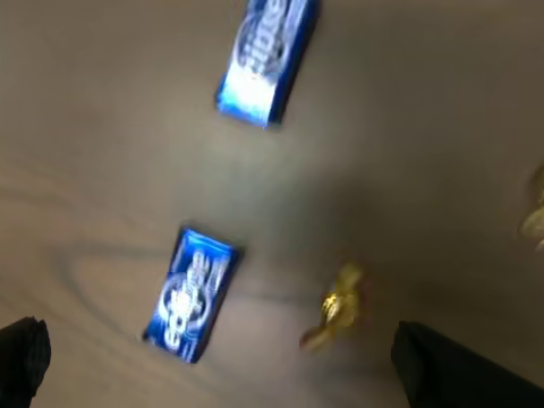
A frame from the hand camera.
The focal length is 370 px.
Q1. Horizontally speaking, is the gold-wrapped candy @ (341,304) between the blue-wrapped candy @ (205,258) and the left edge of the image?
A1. No.

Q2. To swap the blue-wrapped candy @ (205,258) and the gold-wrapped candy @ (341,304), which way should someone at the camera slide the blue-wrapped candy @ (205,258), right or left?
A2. Right.

